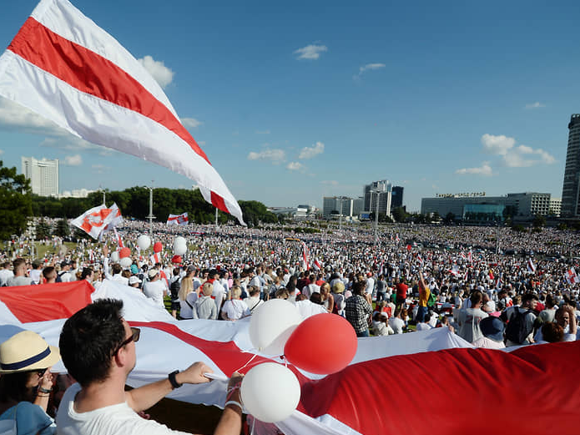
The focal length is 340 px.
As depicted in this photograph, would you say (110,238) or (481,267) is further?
(110,238)

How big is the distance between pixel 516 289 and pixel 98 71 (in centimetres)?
2102

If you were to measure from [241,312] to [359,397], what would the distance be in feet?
14.5

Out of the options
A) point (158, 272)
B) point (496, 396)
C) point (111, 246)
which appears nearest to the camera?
point (496, 396)

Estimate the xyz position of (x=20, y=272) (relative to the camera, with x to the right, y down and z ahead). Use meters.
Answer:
(-5.05, 1.04, 6.18)

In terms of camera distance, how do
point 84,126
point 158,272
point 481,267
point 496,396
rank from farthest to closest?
point 481,267 > point 158,272 > point 84,126 > point 496,396

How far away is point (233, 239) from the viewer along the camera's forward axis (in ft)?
146

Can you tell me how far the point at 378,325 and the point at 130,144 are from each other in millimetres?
5078

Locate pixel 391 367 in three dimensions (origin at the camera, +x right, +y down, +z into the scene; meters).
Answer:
(0.68, 1.01, 2.27)

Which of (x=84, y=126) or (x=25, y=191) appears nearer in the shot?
(x=84, y=126)

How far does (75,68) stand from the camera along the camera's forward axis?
297cm

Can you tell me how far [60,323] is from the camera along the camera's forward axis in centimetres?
385

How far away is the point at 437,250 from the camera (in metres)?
44.4

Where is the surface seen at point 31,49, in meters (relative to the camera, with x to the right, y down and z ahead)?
(-2.14, -1.38, 2.75)

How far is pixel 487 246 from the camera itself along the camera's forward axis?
160 feet

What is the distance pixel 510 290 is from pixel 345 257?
17.3 metres

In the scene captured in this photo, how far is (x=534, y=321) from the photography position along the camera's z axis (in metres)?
5.93

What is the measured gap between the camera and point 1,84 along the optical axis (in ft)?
8.35

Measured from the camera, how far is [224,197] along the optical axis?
9.80ft

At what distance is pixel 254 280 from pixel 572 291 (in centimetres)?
1736

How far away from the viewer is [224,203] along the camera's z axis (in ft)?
10.7

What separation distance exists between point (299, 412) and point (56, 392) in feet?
10.2
